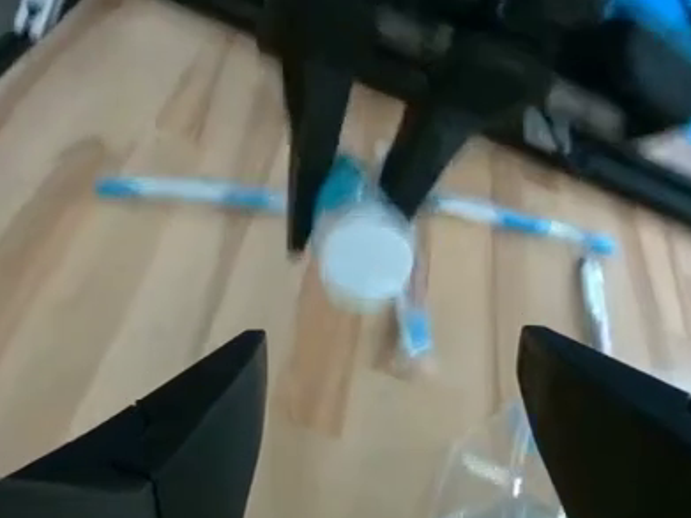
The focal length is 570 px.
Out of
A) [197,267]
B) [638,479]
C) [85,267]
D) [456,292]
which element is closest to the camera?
[638,479]

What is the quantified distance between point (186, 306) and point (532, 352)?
26.2cm

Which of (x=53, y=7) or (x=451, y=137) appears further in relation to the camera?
(x=53, y=7)

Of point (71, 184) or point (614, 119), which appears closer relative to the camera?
point (614, 119)

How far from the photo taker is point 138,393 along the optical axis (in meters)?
0.29

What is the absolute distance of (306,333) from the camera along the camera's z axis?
0.35m

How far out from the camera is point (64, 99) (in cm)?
38.6

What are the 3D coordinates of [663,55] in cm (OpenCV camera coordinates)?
(9.7, -6.2, 17.3)

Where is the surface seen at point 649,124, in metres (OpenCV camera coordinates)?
(0.098, -0.043, 0.183)

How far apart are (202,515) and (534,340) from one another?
6.1cm

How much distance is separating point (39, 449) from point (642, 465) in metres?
0.27

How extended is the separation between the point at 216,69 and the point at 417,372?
286 mm

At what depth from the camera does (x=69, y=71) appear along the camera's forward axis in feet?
1.32

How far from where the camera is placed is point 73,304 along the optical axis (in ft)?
1.01

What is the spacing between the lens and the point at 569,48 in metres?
0.18

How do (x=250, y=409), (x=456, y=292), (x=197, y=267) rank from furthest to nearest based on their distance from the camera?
(x=456, y=292)
(x=197, y=267)
(x=250, y=409)

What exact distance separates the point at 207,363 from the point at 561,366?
5.5 cm

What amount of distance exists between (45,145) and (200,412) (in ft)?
1.13

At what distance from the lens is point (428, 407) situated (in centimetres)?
35.0

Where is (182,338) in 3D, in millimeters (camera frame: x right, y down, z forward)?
(-90, 44, 319)

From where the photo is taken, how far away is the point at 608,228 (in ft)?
1.75

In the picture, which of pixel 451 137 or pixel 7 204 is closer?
pixel 451 137

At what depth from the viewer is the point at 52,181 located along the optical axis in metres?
0.35
